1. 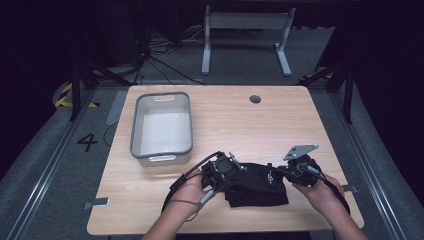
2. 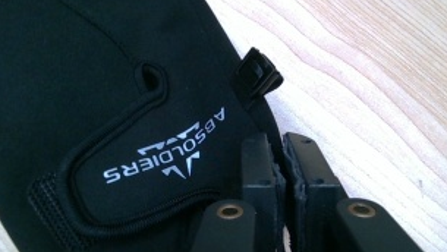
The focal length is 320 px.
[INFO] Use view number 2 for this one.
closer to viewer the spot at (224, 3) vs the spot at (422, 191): the spot at (422, 191)
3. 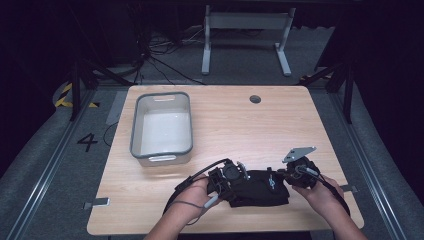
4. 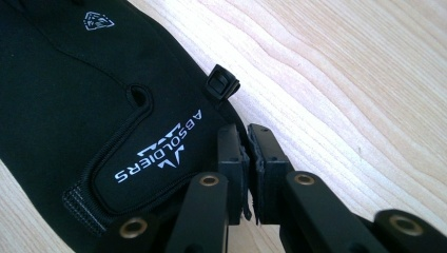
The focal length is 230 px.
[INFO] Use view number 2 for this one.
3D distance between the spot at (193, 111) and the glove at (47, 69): 2.6 in
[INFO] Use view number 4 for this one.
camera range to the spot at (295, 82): 6.8 in
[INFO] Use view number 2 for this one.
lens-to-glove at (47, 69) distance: 5.7 in
